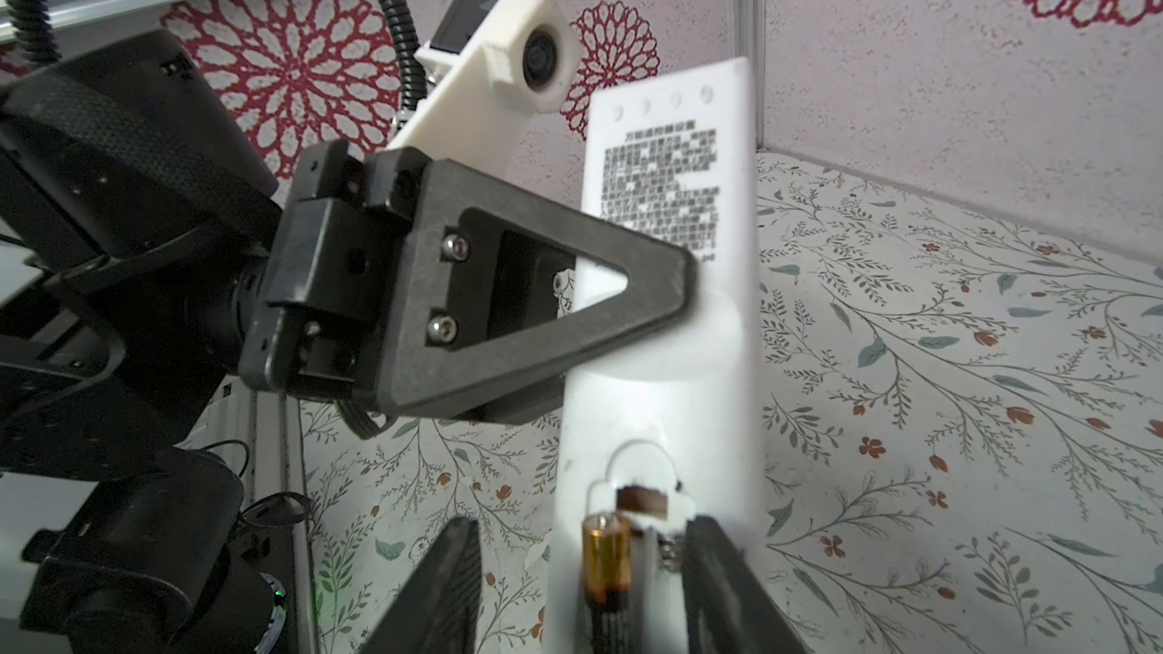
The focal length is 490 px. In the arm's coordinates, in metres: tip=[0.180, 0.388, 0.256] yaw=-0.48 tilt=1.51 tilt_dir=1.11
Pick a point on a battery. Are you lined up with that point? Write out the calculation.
Battery: at (604, 527)
Going straight down, the gripper lands at: (591, 582)
Error right in the image ≈ 0.005 m
Error up in the image ≈ 0.007 m
Image right, in the arm's axes = (cos(yaw), sin(yaw)) = (cos(-0.48), sin(-0.48)) = (0.887, -0.462)
Image up, in the arm's axes = (-sin(yaw), cos(yaw)) = (0.462, 0.887)
Move = error right × image right + error up × image up = 0.005 × (0.887, -0.462) + 0.007 × (0.462, 0.887) = (0.008, 0.004) m
Goal = tip + move = (0.180, 0.388) + (0.008, 0.004) = (0.188, 0.392) m
Distance to move = √(0.008² + 0.004²) = 0.009 m
Lined up (within 0.02 m)? 0.009 < 0.02, so yes
